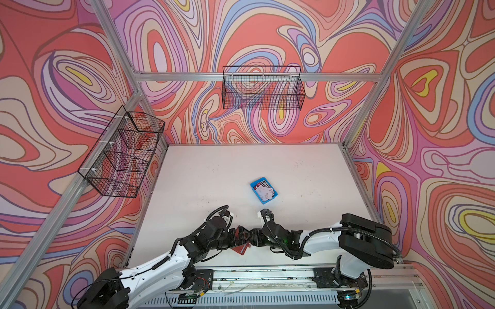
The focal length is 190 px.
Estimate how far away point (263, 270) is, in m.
0.78
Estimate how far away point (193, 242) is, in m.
0.62
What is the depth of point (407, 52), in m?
0.81
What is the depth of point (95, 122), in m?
0.70
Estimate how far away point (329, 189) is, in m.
1.03
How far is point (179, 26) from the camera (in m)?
0.79
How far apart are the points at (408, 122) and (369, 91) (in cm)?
30.6
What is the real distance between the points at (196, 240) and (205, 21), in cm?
85.9
